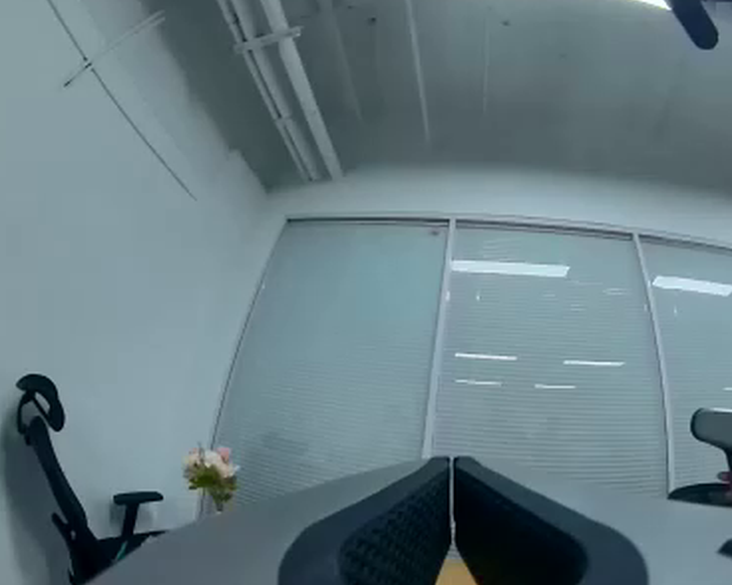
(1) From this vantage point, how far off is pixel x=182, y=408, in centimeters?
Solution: About 143.2 centimeters from the camera.
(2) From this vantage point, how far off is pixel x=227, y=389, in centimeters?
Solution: About 160.4 centimeters from the camera.
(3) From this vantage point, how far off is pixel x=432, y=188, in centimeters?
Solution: About 189.1 centimeters from the camera.
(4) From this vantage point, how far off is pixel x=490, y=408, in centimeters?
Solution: About 116.0 centimeters from the camera.
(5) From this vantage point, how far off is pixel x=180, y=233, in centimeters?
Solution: About 159.3 centimeters from the camera.
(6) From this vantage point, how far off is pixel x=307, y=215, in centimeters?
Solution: About 204.5 centimeters from the camera.
